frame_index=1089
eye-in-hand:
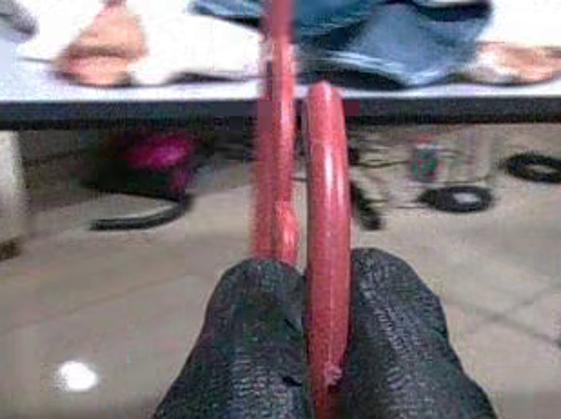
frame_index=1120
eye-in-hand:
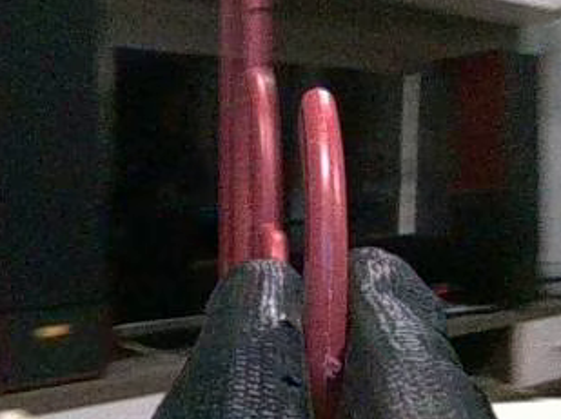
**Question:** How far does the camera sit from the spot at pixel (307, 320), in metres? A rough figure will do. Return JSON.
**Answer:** {"result_m": 0.08}

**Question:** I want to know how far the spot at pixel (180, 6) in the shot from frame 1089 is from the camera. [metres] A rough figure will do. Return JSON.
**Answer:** {"result_m": 0.79}

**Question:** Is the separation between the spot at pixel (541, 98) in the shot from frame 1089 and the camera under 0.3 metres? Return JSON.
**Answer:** {"result": false}

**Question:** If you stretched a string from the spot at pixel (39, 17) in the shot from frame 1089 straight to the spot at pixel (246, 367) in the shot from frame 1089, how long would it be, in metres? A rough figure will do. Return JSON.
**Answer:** {"result_m": 0.85}

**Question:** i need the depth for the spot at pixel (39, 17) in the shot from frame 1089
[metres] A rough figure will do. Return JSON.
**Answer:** {"result_m": 0.83}

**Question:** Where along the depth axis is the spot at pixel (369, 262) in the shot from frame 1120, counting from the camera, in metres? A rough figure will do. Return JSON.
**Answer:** {"result_m": 0.09}

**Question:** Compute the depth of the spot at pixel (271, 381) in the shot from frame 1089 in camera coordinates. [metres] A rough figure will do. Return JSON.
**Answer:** {"result_m": 0.07}

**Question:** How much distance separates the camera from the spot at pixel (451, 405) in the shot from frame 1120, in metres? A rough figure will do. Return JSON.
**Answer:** {"result_m": 0.07}

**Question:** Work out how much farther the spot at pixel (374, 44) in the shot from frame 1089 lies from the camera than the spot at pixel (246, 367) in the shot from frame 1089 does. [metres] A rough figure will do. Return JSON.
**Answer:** {"result_m": 0.57}

